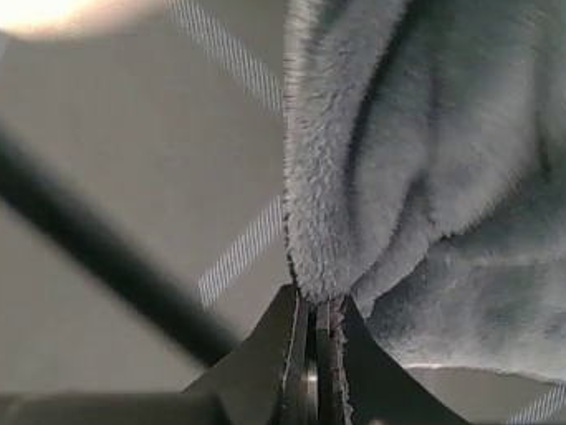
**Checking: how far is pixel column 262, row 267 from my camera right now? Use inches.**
8.5 inches

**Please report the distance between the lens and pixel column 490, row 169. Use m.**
0.164 metres

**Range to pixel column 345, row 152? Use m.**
0.145 metres

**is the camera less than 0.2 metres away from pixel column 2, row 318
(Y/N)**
N

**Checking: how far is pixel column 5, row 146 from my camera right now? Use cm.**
22.4 centimetres

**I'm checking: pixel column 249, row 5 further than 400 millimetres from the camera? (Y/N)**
N

